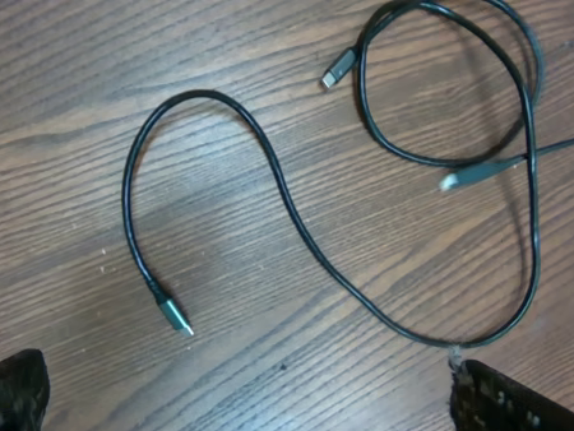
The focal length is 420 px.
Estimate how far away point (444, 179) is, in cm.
28.6
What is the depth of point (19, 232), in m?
0.245
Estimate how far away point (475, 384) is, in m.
0.087
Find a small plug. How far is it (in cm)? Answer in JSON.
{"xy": [338, 69], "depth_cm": 26.4}
